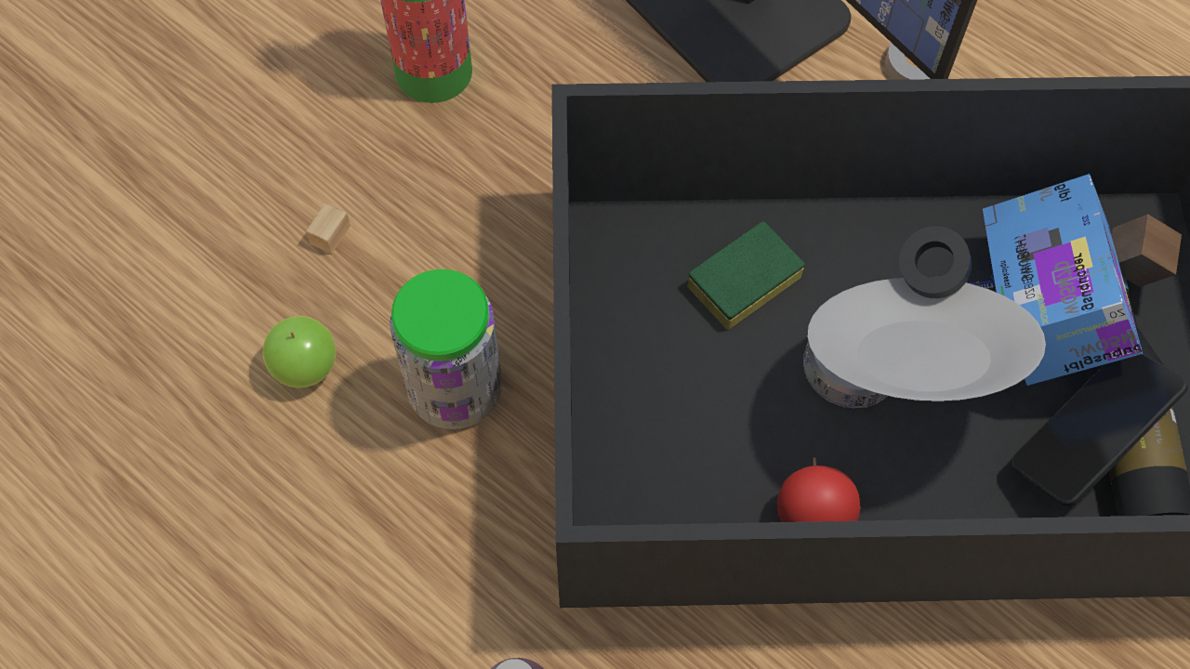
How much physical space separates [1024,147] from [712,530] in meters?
0.497

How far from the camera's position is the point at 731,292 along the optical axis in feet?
4.157

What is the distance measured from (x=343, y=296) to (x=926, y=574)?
0.566 m

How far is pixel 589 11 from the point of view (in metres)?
1.443

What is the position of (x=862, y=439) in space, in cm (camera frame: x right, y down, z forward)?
(23.1, 9.0, 123.4)

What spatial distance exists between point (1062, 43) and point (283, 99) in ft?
2.544

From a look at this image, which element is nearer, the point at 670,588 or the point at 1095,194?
the point at 670,588

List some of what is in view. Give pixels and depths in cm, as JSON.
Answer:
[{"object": "block", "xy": [1146, 250], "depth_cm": 122.2}]

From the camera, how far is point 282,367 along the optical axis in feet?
3.979

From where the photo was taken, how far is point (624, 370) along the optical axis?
1262 millimetres

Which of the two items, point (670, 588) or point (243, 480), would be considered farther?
point (243, 480)

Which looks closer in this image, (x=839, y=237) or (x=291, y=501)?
(x=291, y=501)

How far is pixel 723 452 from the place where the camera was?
4.027 ft

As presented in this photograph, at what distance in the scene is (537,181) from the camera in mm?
1353

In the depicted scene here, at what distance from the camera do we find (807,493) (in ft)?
3.752

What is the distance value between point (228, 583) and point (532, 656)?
0.259m

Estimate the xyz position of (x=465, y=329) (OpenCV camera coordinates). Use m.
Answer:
(-0.101, -0.004, 1.115)

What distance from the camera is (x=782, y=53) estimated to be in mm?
1409
